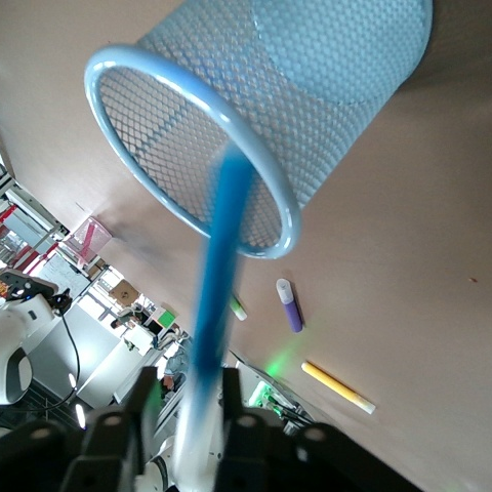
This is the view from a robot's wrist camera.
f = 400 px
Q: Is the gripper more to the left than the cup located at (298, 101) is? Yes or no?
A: yes
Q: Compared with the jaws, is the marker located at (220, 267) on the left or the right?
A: right
